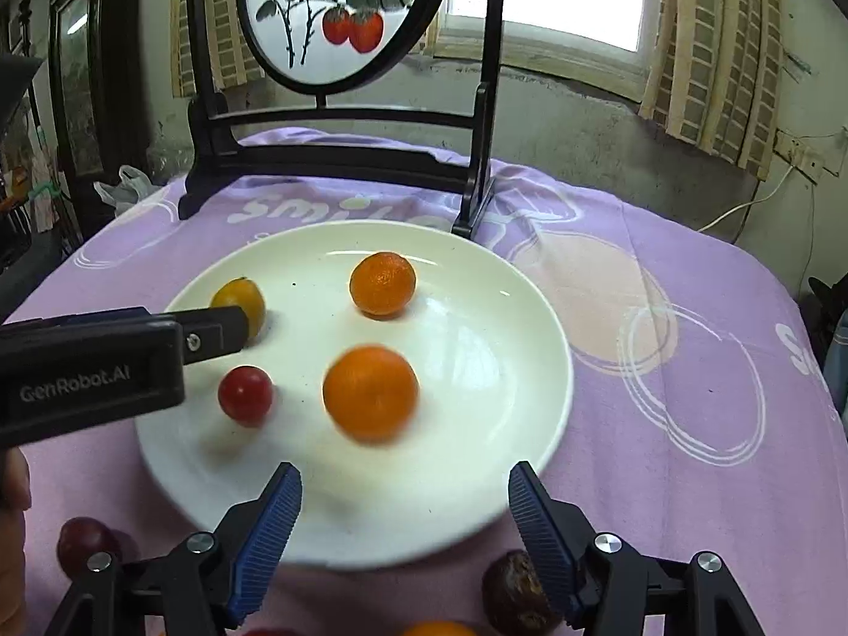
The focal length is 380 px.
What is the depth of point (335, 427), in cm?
20.0
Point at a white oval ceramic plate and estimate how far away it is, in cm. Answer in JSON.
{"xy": [480, 337], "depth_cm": 24.2}
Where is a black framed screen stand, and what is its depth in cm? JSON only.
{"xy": [337, 160], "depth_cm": 36.1}
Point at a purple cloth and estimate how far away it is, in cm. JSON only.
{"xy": [705, 434], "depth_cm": 19.1}
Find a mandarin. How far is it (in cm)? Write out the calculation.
Pixel: (371, 386)
Edges: (338, 426), (404, 359)
Apparent size = √((404 - 338)² + (426 - 359)²) = 94 px
Real size ≈ 4.5 cm
Distance from the camera = focal length · real size / apparent size = 380 · 4.5 / 94 = 18.2 cm
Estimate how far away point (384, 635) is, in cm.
13.7
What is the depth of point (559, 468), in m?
0.189
